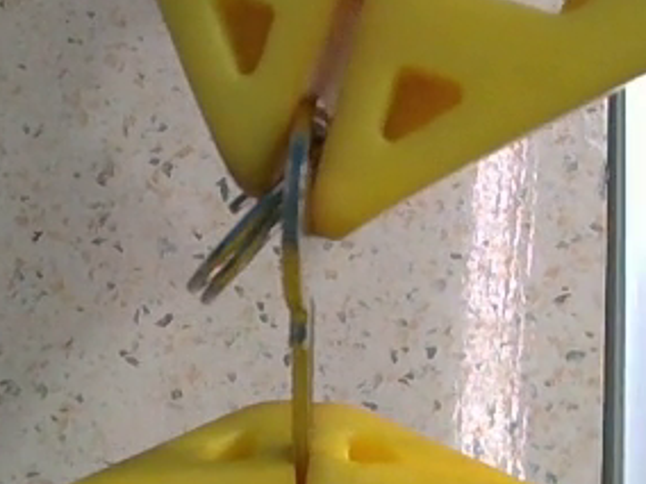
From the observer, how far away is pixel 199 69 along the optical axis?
6.8cm

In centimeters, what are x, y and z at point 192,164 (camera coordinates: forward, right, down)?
(21.5, -3.2, -1.9)

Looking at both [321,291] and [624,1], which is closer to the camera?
[624,1]

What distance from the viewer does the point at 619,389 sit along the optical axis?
0.22 meters

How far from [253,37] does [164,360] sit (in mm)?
150

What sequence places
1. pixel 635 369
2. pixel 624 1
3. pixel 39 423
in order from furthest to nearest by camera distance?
1. pixel 635 369
2. pixel 39 423
3. pixel 624 1

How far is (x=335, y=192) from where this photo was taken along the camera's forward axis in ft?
0.22

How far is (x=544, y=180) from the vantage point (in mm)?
228

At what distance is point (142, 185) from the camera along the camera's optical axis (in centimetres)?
21.3

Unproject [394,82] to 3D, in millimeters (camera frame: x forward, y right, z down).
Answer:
(65, 5, -12)

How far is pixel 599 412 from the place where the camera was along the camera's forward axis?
22.2 centimetres

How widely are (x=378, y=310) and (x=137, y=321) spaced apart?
0.06 m

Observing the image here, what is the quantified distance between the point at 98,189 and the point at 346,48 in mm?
153

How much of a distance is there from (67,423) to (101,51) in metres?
0.09

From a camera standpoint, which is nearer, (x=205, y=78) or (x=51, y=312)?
(x=205, y=78)

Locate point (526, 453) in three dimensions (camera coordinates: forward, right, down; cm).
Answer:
(21.8, 4.8, 4.9)

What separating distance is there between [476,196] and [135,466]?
0.16 meters

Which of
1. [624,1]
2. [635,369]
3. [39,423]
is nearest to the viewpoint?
[624,1]

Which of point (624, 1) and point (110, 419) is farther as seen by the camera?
point (110, 419)

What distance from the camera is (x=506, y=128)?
0.209 ft

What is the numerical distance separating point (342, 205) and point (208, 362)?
0.15m

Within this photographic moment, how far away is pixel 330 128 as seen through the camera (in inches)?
2.67

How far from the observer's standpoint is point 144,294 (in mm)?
210
